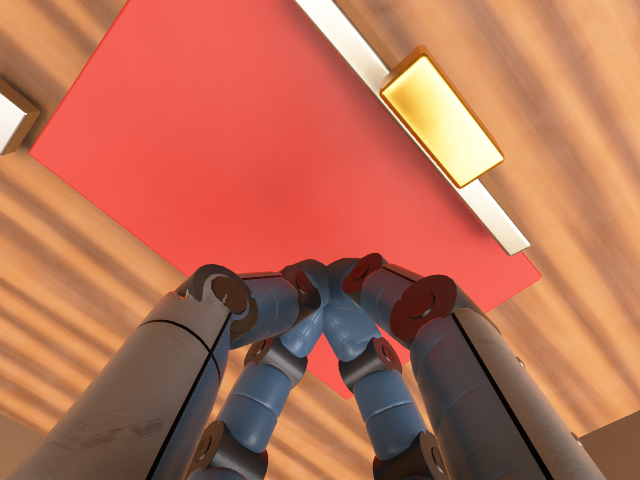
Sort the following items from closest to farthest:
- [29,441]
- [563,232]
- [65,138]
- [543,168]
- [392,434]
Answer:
[392,434] → [65,138] → [543,168] → [563,232] → [29,441]

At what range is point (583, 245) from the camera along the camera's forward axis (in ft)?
1.051

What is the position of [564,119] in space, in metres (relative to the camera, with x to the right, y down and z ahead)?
(0.183, -0.090, 0.275)

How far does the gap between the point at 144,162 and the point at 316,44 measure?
10.1 cm

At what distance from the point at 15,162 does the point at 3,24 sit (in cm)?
10.3

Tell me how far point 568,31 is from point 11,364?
1.989ft

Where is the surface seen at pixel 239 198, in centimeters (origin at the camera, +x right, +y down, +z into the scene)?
(-4.2, -2.2, 19.2)

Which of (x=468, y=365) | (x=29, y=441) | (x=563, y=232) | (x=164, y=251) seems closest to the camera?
(x=468, y=365)

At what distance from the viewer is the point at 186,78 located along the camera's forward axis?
167 mm

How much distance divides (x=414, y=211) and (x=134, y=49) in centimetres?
15.1

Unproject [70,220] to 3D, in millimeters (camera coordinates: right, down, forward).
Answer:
(-222, -17, 327)

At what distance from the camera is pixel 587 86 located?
0.264 metres

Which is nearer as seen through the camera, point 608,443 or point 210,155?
point 210,155

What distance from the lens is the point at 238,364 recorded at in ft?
1.307

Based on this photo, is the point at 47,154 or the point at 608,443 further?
the point at 608,443

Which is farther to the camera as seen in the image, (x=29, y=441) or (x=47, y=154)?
(x=29, y=441)

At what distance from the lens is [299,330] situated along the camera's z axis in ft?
0.420

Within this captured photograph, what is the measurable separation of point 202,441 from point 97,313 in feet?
1.074

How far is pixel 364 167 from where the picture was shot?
0.597 ft

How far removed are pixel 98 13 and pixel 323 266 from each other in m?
0.258

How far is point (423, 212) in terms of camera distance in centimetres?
19.2

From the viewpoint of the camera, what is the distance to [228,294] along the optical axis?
7.9cm

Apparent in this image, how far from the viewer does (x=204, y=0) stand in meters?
0.153
